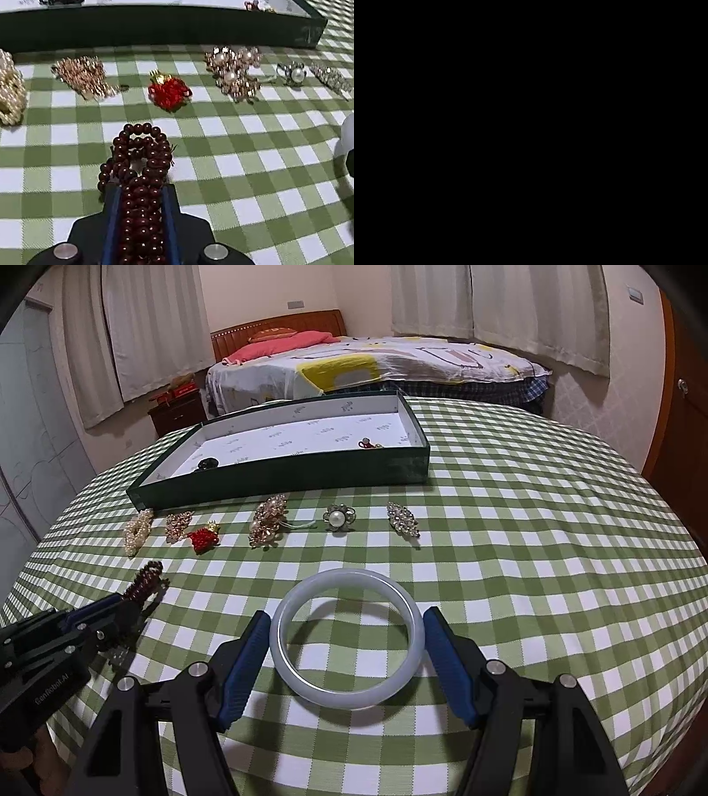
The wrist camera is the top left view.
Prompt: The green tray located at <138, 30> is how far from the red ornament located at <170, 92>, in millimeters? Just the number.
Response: 65

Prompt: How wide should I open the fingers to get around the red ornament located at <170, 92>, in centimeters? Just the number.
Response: 2.7

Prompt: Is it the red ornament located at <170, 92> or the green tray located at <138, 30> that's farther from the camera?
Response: green tray

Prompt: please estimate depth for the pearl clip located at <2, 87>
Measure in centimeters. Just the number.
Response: 16.2

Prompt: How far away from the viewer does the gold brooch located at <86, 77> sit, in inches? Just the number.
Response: 7.7

